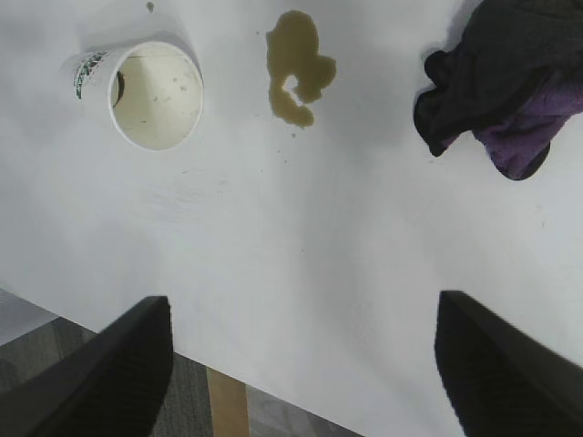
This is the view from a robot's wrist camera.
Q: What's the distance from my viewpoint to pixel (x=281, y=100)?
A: 364 mm
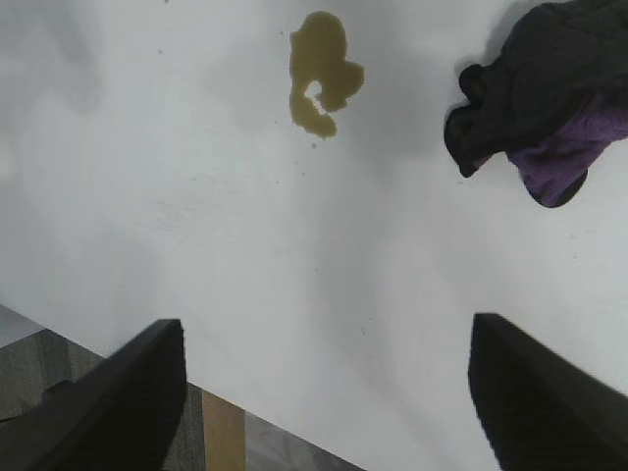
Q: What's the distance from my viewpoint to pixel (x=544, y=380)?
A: 87 mm
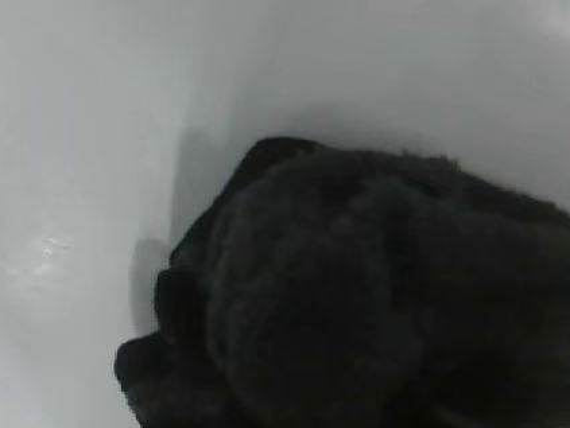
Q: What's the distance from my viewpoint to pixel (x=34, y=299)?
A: 174 mm
